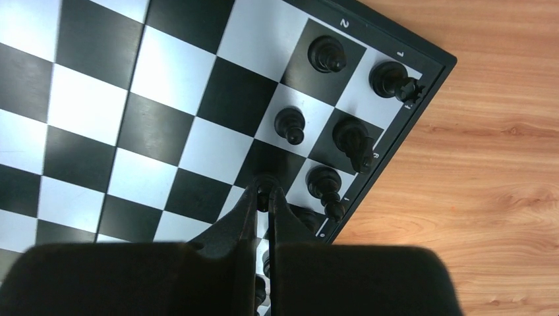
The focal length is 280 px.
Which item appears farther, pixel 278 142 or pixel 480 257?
pixel 480 257

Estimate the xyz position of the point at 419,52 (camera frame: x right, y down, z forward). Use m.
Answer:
(0.069, -0.050, 0.137)

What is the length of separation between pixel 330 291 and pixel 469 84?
179mm

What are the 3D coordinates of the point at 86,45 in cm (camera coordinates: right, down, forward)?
(-8.3, -4.9, 12.3)

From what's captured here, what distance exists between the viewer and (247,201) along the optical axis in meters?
0.12

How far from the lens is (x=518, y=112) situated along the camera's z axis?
0.17 m

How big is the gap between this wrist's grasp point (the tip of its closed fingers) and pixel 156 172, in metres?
0.06

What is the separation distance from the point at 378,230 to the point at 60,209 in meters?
0.21

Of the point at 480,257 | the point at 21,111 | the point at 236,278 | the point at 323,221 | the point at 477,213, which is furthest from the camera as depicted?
the point at 480,257

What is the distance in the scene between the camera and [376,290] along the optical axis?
3.0cm

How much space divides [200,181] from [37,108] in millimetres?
84

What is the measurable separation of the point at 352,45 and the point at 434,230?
0.16 m

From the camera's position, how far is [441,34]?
0.487 feet

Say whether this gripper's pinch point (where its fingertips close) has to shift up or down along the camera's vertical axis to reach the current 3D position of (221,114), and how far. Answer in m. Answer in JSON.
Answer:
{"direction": "up", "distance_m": 0.040}

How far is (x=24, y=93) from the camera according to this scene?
0.13 metres

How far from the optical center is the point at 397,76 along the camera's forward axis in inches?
5.01

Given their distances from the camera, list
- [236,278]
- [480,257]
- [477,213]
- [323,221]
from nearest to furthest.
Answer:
[236,278] → [323,221] → [477,213] → [480,257]

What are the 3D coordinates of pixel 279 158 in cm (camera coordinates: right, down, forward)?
(0.1, 0.1, 15.6)

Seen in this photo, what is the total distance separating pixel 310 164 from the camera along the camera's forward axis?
0.525 ft

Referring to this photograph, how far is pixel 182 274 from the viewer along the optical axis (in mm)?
34

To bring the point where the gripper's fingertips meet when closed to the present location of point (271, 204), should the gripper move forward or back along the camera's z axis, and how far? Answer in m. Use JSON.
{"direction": "back", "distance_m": 0.035}

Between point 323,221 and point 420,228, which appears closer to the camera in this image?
point 323,221

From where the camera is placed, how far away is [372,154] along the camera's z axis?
5.13 inches

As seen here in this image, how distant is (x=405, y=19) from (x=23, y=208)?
232 mm

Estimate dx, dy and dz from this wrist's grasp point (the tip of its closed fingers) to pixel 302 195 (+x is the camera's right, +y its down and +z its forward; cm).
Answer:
(2.1, 0.4, 2.0)

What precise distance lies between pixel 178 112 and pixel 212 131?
0.02 metres

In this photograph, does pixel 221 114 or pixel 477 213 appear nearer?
pixel 221 114
